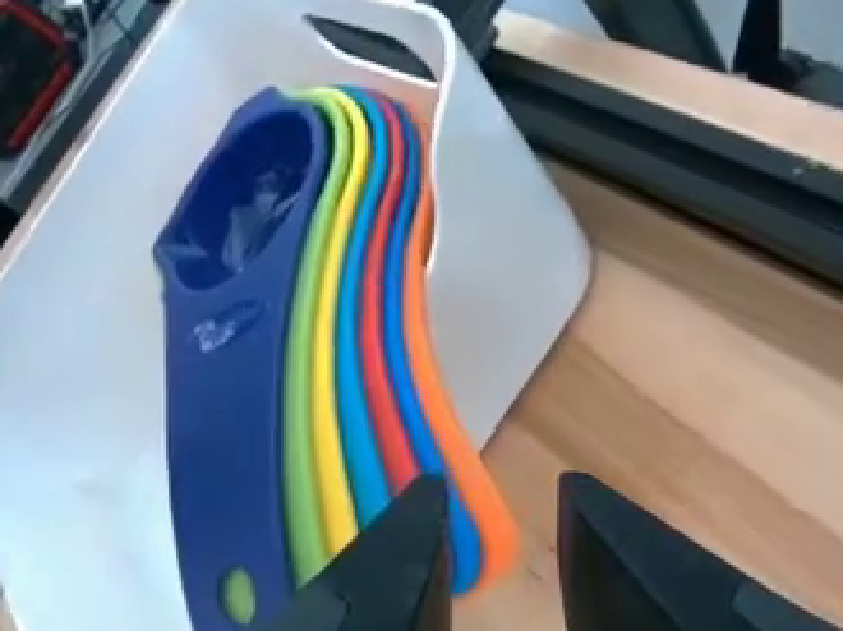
Operator: lateral/vertical alignment correction for the measuring cups
Answer in cm. Reply in plain English.
Robot: Along its own axes, the gripper should go toward the measuring cups by 3.5 centimeters to the left and 0.4 centimeters up.
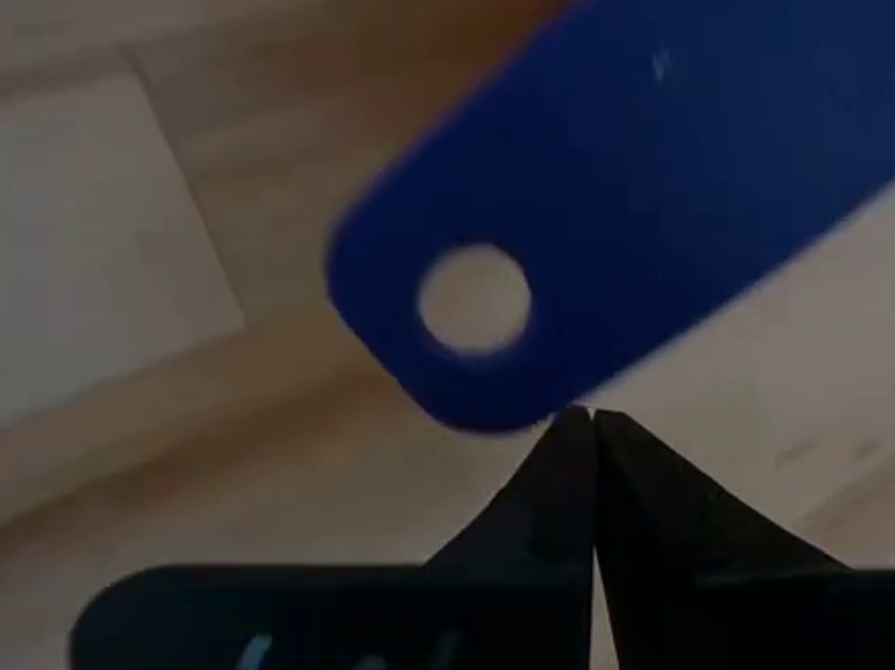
Operator: lateral/vertical alignment correction for the dark blue handle at column 490, row 394
Answer in cm. Reply in plain English.
Robot: Along its own axes, the gripper should go toward the dark blue handle at column 490, row 394 by 1.5 centimeters to the left and 2.5 centimeters up.
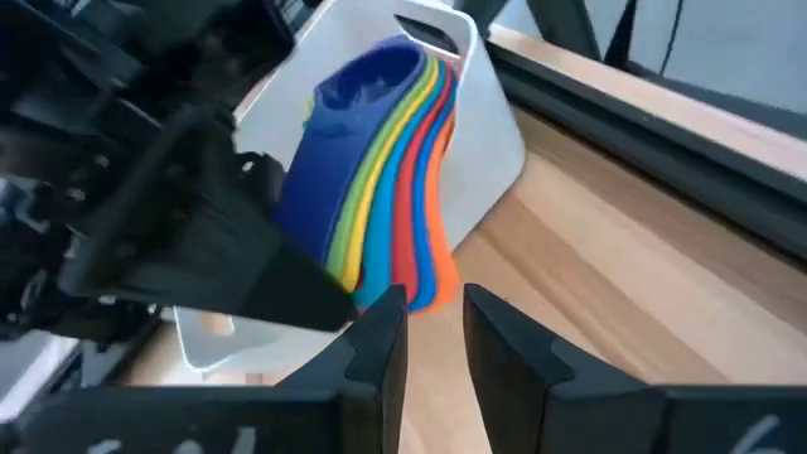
Operator: lateral/vertical alignment correction for the measuring cups at column 377, row 189
Answer in cm. Reply in plain English.
Robot: Along its own axes, the gripper should go toward the measuring cups at column 377, row 189 by 1.9 centimeters to the left and 1.6 centimeters up.
